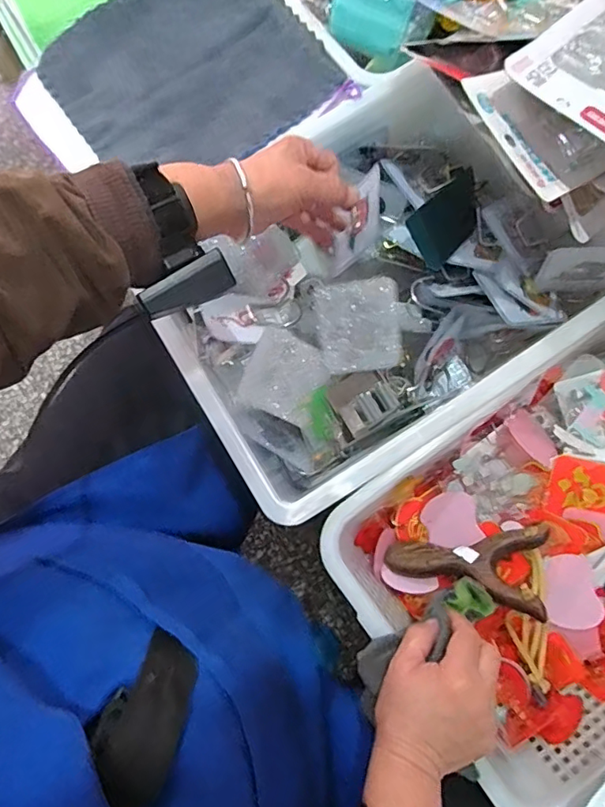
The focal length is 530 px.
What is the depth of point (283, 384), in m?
0.50
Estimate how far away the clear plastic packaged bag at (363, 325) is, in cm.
51.0
